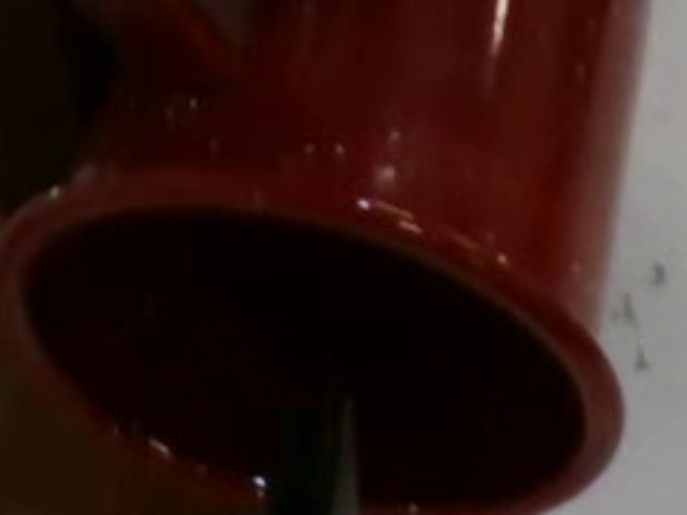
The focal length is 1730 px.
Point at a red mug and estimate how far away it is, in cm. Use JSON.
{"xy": [352, 162], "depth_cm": 23.7}
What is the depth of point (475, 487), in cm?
29.1
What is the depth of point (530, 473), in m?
0.279
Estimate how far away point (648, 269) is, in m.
0.372
